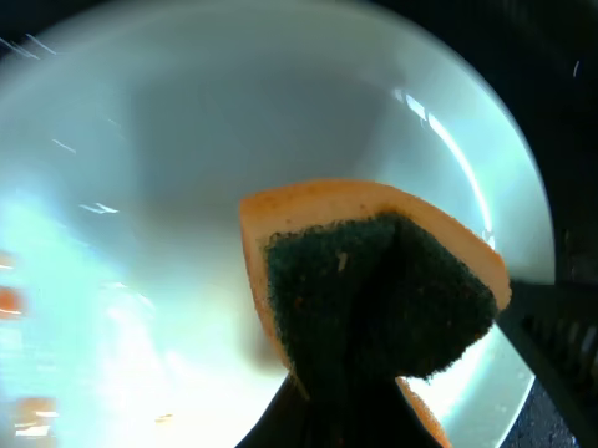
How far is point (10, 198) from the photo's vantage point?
11.3 cm

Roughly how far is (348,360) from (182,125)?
8.2 centimetres

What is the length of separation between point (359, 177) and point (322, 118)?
0.071ft

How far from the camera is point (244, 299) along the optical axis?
0.131 metres

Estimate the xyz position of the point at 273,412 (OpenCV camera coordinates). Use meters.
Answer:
(-0.004, 0.030, 0.064)

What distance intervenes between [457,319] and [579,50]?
0.412 ft

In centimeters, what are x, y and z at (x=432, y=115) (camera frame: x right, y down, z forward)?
(4.5, -3.6, 13.1)

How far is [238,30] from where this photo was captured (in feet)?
0.372

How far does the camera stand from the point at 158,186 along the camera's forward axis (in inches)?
4.76

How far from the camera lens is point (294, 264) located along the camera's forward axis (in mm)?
69

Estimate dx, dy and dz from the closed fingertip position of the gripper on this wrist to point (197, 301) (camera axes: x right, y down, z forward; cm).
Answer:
(-4.0, -1.0, 3.4)

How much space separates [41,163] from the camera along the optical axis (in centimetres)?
11.3

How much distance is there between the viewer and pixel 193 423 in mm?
135

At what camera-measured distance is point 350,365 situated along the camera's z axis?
0.235ft

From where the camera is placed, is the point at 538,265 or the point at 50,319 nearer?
the point at 50,319

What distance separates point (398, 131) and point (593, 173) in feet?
0.286

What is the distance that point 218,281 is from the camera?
0.129 metres

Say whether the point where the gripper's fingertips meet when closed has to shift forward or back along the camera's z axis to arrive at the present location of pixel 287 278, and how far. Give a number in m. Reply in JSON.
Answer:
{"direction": "back", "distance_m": 0.026}

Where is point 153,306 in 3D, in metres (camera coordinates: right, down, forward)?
(-0.044, 0.025, 0.127)

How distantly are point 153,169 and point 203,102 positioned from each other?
24 mm

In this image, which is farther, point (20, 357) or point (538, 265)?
point (538, 265)

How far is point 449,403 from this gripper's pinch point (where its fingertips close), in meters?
0.091

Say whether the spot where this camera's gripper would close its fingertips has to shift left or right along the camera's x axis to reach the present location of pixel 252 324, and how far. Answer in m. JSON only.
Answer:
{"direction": "left", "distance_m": 0.023}

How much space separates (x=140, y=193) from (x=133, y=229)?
1.1 centimetres
